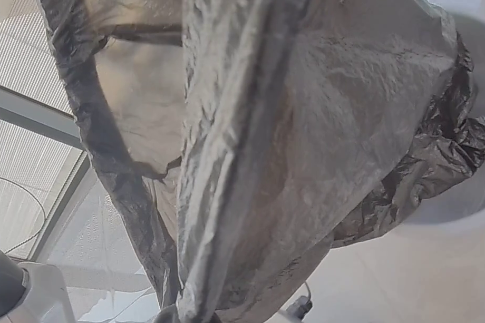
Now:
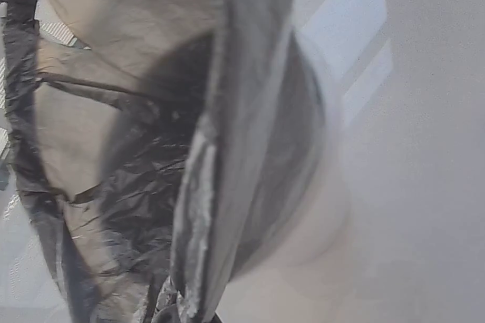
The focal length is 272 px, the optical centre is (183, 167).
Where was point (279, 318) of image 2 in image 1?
[423, 287]
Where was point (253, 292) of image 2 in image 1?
[399, 261]
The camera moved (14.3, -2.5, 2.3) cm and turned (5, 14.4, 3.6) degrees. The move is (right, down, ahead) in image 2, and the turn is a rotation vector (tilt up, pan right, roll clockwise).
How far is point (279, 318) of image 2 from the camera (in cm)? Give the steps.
Match in image 1: (423, 287)
Lens distortion: too large to triangulate
Estimated depth ≈ 32.8 cm
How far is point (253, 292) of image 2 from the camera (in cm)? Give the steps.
Match in image 1: (399, 261)
Lens distortion: too large to triangulate
Estimated depth ≈ 36.5 cm
